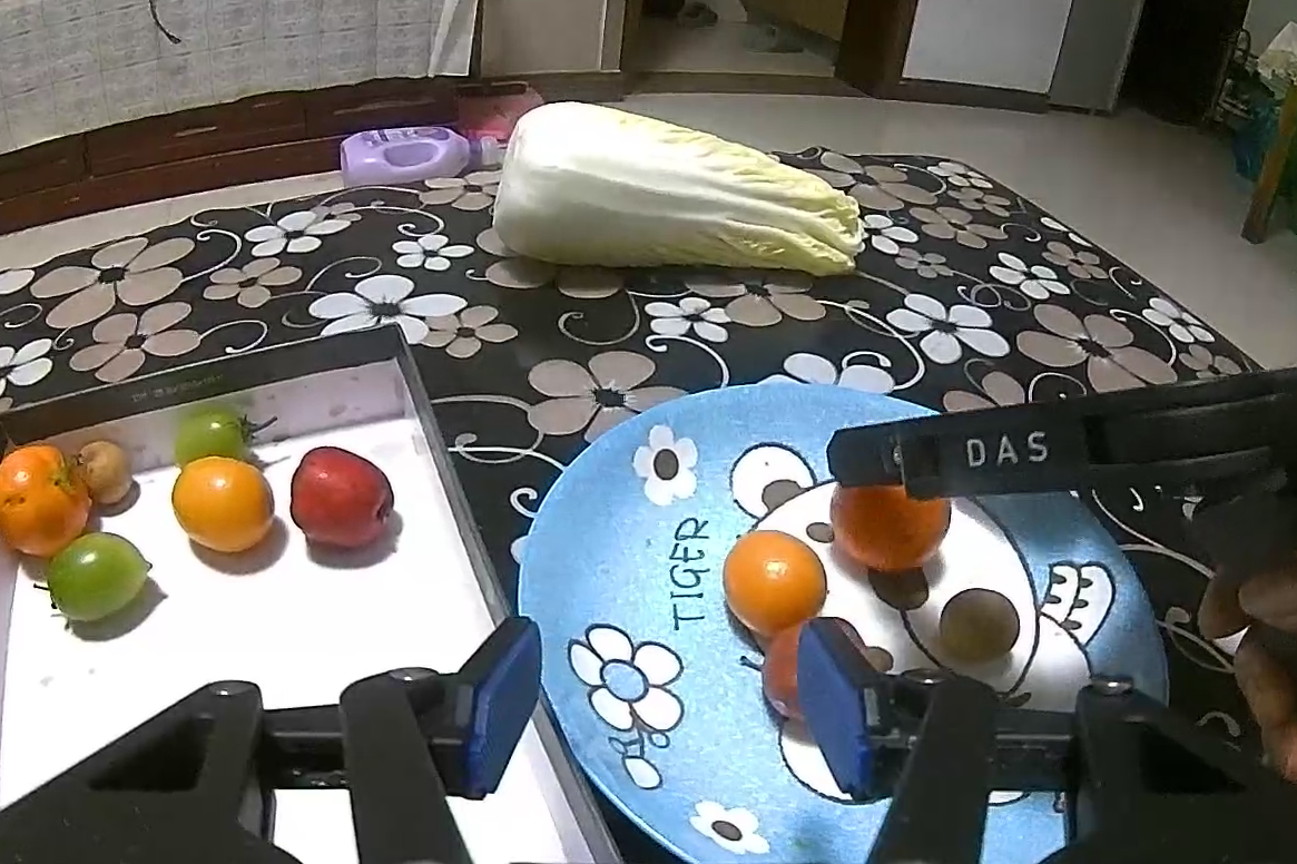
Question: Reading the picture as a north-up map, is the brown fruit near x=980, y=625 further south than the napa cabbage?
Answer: yes

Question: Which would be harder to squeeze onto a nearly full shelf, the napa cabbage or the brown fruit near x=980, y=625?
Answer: the napa cabbage

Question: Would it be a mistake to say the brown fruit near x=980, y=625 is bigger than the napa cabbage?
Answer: yes

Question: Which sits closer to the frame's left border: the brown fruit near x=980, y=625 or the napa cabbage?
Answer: the napa cabbage

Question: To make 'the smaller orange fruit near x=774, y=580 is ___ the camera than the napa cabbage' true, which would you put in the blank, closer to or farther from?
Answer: closer to

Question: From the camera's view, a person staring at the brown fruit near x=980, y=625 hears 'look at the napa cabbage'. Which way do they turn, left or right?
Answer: left

